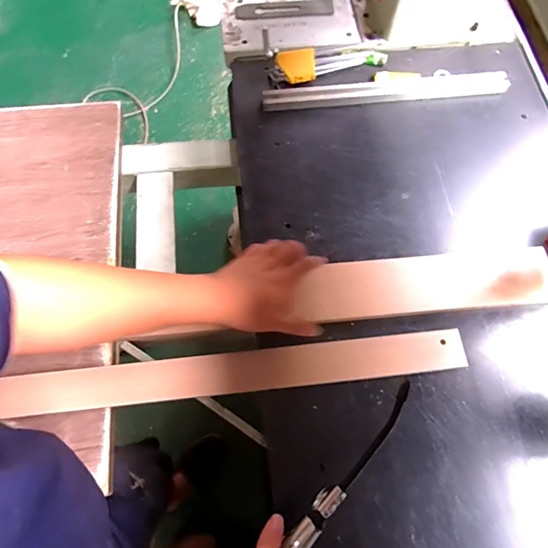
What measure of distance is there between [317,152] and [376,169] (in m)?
0.098

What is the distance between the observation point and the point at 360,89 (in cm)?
69.5

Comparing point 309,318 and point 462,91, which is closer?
point 309,318

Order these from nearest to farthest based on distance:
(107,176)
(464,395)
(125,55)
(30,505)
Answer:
(30,505) → (464,395) → (107,176) → (125,55)

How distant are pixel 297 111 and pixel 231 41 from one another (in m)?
0.183

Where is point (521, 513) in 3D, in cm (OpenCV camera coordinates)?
(42.5, 41.2, 70.2)

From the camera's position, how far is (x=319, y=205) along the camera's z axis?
2.037 ft

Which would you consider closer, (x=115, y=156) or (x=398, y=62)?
(x=115, y=156)

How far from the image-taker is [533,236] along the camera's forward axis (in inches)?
23.51

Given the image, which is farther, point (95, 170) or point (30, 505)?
point (95, 170)

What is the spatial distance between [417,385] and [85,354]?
0.433 metres

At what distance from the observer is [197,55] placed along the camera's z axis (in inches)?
68.20

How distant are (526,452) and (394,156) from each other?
45.1cm

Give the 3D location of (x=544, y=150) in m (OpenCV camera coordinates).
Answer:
(0.438, -0.200, 0.661)

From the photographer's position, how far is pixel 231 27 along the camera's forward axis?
73.1 cm

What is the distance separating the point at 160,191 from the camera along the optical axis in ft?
2.159

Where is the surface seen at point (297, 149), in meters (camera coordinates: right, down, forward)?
(0.039, -0.201, 0.659)

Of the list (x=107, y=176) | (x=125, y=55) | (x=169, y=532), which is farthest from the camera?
(x=125, y=55)

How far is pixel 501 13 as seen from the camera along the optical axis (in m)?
0.726

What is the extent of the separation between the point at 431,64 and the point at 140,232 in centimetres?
57.5

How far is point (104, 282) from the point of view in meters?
0.387

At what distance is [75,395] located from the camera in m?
0.494

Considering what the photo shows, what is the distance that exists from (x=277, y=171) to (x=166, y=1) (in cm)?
160.3
